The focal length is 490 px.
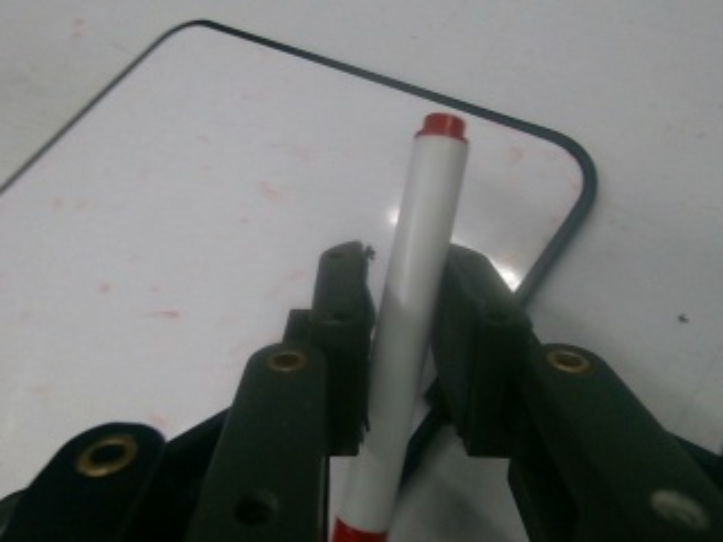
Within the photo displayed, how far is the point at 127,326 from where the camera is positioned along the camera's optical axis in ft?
0.492

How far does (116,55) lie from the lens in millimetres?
239

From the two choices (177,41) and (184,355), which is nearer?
(184,355)

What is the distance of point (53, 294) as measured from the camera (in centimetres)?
16.6

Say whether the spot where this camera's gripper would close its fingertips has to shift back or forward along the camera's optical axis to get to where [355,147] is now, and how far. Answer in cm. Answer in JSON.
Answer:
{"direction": "forward", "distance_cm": 4.7}

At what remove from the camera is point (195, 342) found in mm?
140

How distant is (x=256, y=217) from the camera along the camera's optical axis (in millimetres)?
156

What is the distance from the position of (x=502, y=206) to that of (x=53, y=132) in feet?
0.674

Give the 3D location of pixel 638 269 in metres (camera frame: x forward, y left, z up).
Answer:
(0.118, -0.067, 0.000)

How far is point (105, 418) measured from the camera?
137 mm

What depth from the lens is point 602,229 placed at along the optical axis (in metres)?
0.126

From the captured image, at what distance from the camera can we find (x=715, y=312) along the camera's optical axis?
4.29 inches

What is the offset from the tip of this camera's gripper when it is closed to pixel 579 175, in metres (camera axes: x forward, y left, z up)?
(0.020, -0.050, 0.032)

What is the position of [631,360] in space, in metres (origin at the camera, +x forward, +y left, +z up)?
(0.109, -0.060, -0.020)

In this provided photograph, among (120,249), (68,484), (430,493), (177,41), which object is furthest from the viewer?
(177,41)

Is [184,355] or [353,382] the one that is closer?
[353,382]

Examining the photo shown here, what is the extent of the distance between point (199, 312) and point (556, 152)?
0.112 meters

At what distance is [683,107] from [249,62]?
0.506ft

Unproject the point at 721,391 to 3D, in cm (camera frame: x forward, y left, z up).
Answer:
(10.1, -7.5, -2.5)

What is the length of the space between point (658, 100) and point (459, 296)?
0.103 metres

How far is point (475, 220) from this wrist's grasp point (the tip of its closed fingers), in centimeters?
3.7

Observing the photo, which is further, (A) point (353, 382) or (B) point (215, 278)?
(B) point (215, 278)

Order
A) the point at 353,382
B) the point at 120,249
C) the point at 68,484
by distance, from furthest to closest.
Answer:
1. the point at 120,249
2. the point at 353,382
3. the point at 68,484

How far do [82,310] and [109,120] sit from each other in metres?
0.092

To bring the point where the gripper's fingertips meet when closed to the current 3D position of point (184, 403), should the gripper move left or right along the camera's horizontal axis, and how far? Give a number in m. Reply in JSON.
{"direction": "left", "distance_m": 0.056}

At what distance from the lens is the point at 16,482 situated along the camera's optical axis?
13.5cm

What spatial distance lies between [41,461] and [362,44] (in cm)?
17.4
